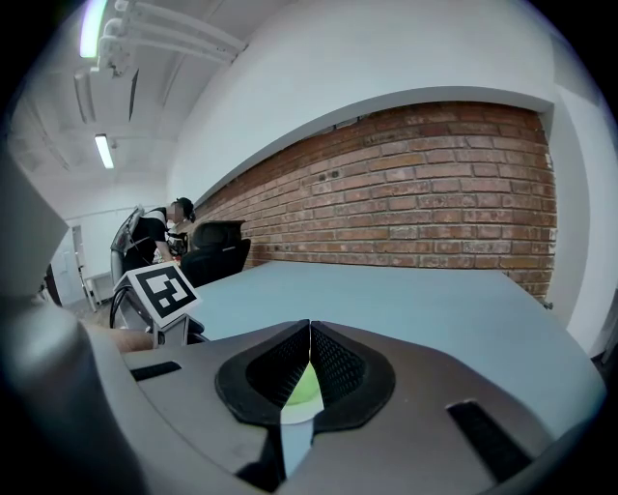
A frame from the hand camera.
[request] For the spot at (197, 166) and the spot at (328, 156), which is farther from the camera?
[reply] spot at (197, 166)
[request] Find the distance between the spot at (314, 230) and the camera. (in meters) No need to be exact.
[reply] 0.74
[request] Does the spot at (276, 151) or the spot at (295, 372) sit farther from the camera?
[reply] spot at (276, 151)
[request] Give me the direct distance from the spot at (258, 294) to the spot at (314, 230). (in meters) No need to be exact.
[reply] 0.41
